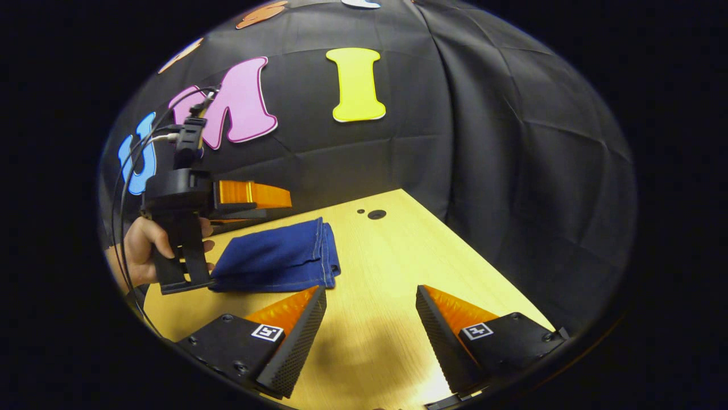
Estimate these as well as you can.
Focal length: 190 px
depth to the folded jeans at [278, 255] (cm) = 39
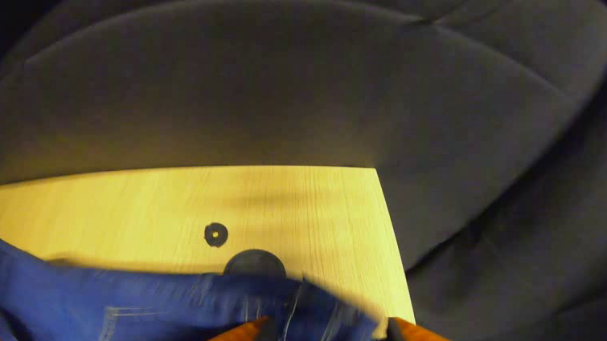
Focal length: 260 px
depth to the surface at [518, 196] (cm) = 31
